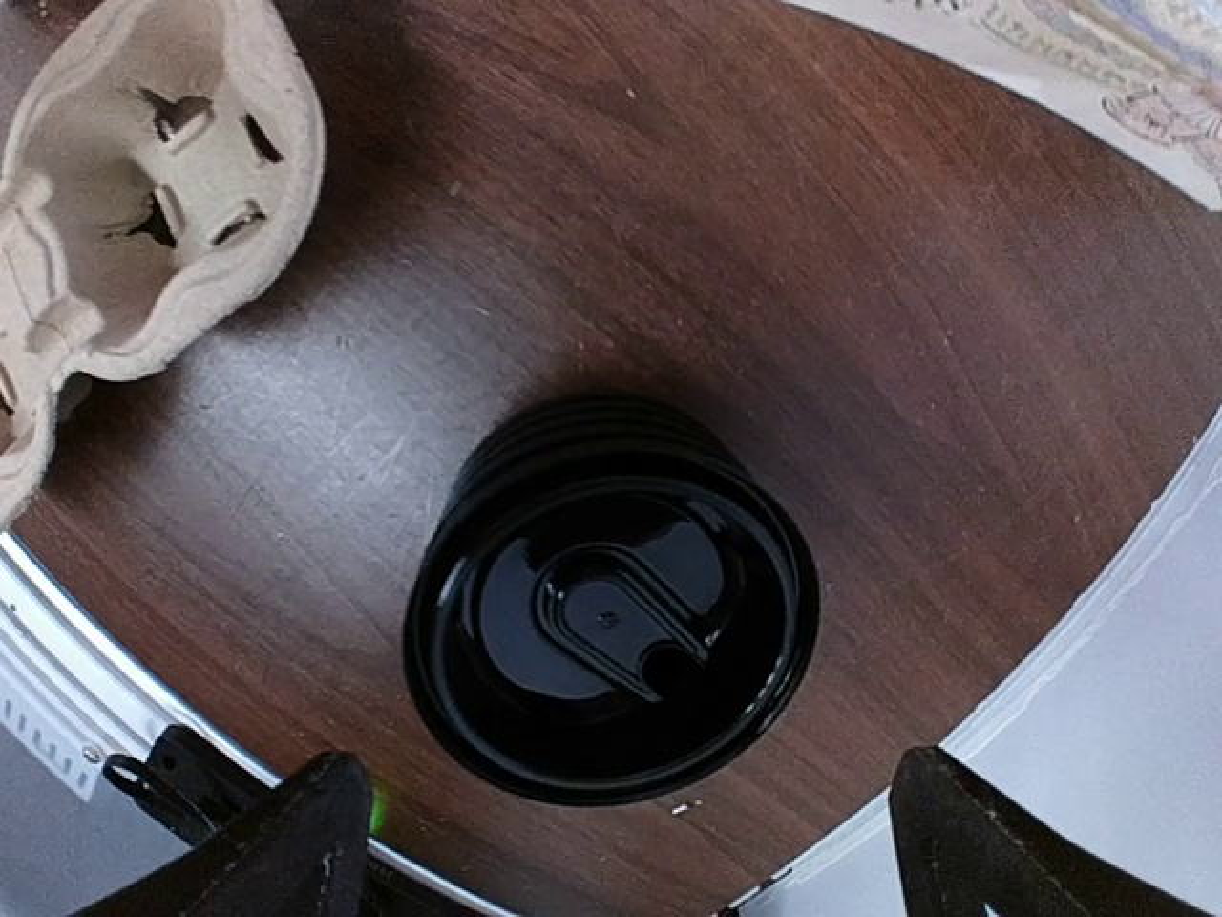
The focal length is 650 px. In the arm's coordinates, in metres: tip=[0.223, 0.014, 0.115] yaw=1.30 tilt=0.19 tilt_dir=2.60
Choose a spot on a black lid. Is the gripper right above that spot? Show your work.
Black lid: pixel (613, 616)
Spot straight below the gripper: (617, 635)
Offset right in the picture ≈ 0.000 m
Offset up in the picture ≈ 0.005 m
Picture right, in the arm's axes = (cos(yaw), sin(yaw)) = (cos(1.30), sin(1.30)) = (0.267, 0.964)
Picture up, in the arm's axes = (-sin(yaw), cos(yaw)) = (-0.964, 0.267)
Move = offset right × picture right + offset up × picture up = 0.000 × (0.267, 0.964) + 0.005 × (-0.964, 0.267) = (-0.005, 0.001) m
New position = tip + move = (0.223, 0.014) + (-0.005, 0.001) = (0.218, 0.015) m
Distance to move = √((-0.005)² + 0.001²) = 0.005 m
Lined up (within 0.02 m)? 0.005 < 0.02, so yes
